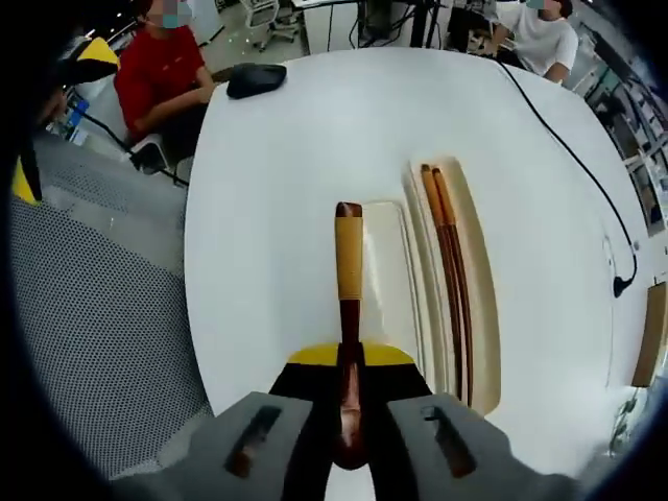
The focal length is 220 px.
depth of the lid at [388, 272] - 7.0 inches
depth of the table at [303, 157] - 8.4 inches
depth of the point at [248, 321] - 6.8 inches
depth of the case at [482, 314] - 5.8 inches
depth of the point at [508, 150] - 8.1 inches
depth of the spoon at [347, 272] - 4.9 inches
